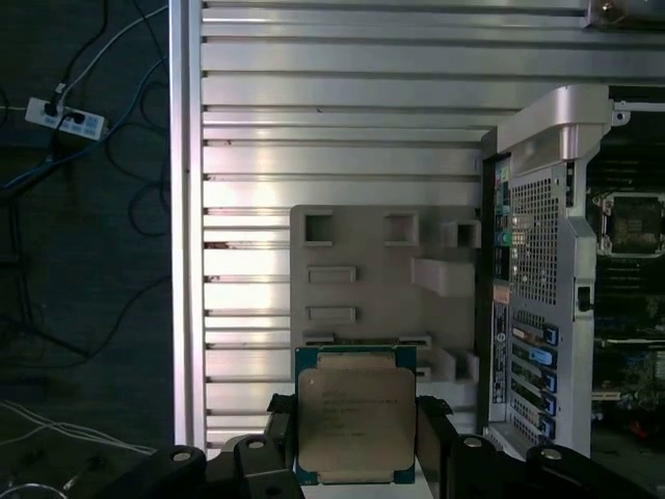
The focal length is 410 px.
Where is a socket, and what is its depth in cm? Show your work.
Position in the image: (90, 129)
Edge pixels: (27, 109), (104, 129)
Size in the image = sqrt((104 - 27)^2 + (129 - 109)^2) = 80 px
Physical size: about 23.3 cm
Depth = focal length * physical size / size in the image = 410 * 23.3 / 80 = 119.4 cm
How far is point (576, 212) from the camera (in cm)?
33.3
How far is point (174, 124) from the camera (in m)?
0.468
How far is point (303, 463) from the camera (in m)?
0.143
